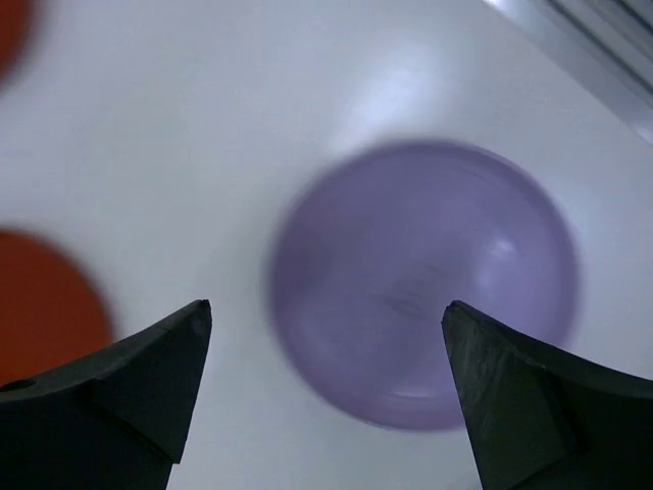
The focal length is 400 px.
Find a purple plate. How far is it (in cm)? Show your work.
Position in the image: (415, 227)
Endpoints: (301, 375), (535, 183)
Size in the image = sqrt((535 - 301)**2 + (375 - 183)**2) = 303 px
Actual size ~ 20.6 cm
Depth = focal length * actual size / size in the image = 400 * 20.6 / 303 = 27.2 cm
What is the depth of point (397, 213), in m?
0.260
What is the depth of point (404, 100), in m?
0.245
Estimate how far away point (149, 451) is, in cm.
9.7
